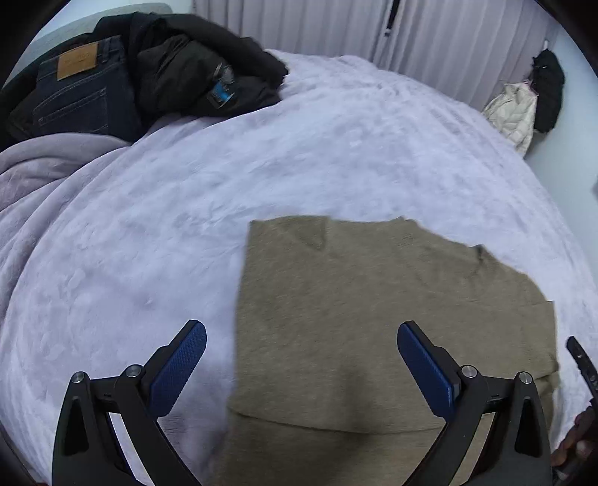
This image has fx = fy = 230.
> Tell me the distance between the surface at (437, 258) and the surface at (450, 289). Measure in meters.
0.039 meters
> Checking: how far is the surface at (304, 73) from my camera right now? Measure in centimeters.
63.5 centimeters
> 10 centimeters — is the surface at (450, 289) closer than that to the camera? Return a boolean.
False
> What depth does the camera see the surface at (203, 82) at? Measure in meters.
0.294 meters
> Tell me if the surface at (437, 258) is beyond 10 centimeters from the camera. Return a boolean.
True
